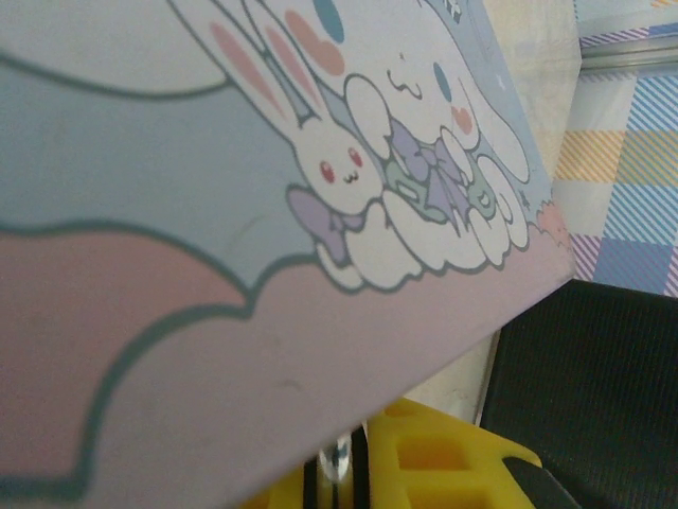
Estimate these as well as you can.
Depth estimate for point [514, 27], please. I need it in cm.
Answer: 40 cm
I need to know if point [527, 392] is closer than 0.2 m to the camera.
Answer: No
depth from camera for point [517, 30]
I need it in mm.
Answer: 409 mm
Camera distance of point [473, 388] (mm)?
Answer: 492 mm
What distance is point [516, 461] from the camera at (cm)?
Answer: 6 cm
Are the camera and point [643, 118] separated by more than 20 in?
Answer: Yes
